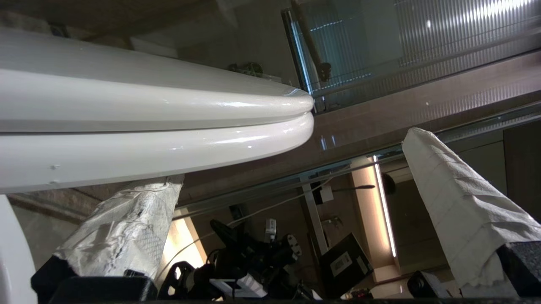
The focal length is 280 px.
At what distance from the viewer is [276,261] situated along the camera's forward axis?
61.3 cm
